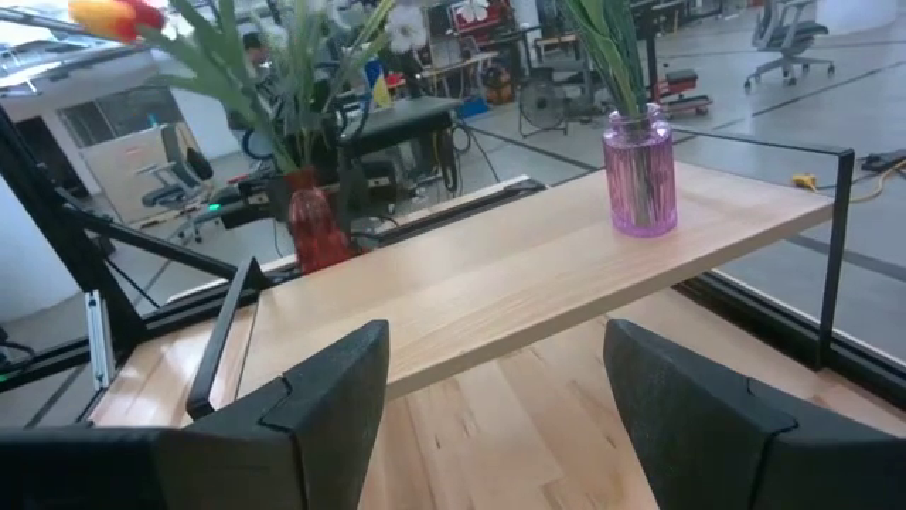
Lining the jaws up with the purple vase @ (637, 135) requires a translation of 11.0 cm right and 2.5 cm up.
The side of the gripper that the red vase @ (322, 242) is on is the left.
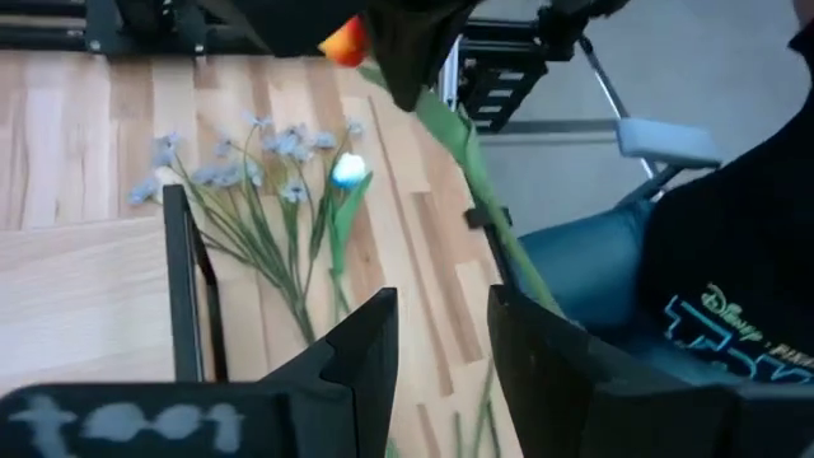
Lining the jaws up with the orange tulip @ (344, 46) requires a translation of 4.5 cm left and 7.4 cm up.
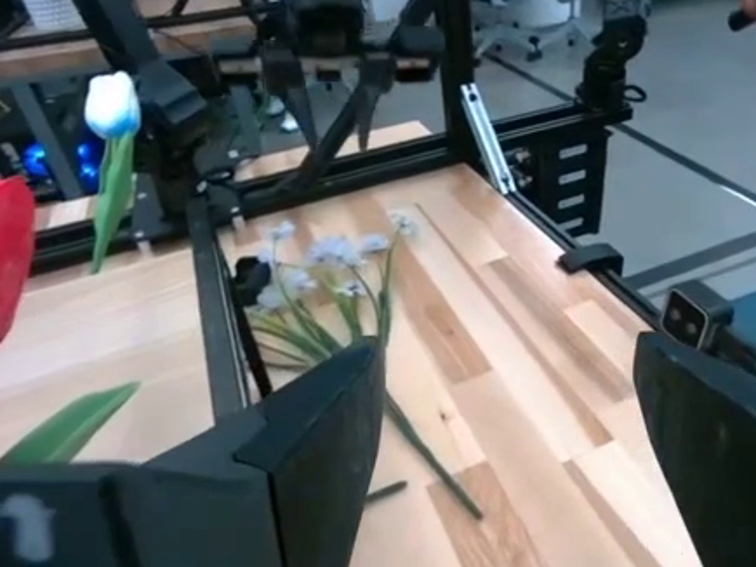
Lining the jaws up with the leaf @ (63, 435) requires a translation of 12.0 cm left and 4.2 cm down.
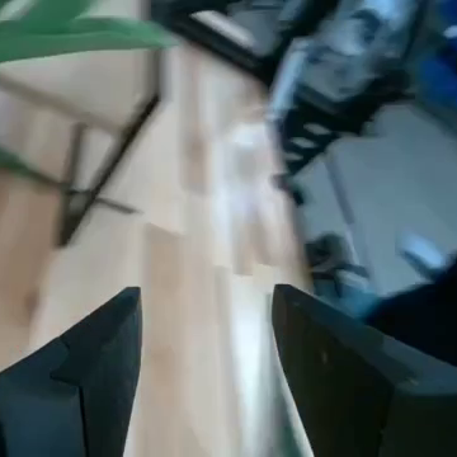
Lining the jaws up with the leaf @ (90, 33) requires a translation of 4.7 cm left and 7.6 cm up.
